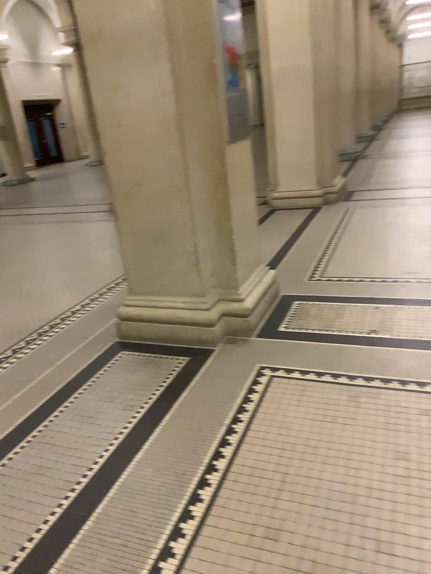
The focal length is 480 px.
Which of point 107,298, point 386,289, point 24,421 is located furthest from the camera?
point 107,298

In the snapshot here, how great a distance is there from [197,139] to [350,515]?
2.03 metres

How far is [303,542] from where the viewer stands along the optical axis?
153 centimetres

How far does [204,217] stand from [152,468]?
1.50m

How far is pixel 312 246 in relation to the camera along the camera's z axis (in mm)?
4609

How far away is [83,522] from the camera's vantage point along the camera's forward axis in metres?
1.72

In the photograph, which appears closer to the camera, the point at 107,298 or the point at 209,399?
the point at 209,399

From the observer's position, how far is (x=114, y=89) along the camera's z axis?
8.66 ft

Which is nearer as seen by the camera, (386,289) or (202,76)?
(202,76)

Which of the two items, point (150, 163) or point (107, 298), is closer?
point (150, 163)

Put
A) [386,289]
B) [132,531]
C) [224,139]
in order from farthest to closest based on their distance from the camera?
[386,289]
[224,139]
[132,531]

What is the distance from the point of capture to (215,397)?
239 centimetres

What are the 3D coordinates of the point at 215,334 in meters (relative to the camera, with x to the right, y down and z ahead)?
(0.01, 0.33, 2.92)

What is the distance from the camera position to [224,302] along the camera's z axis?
2.98m

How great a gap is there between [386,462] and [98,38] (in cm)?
250

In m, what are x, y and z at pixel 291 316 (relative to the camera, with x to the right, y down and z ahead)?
(0.52, 0.24, 3.19)

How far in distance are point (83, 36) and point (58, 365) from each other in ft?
6.23

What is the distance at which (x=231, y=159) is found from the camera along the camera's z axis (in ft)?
9.50

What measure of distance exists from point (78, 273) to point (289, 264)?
6.71 ft

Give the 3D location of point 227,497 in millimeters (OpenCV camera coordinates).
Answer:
(45, 798, 1746)

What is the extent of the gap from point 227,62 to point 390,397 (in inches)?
80.0

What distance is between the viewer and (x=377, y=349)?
264cm

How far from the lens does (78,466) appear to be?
1994 mm
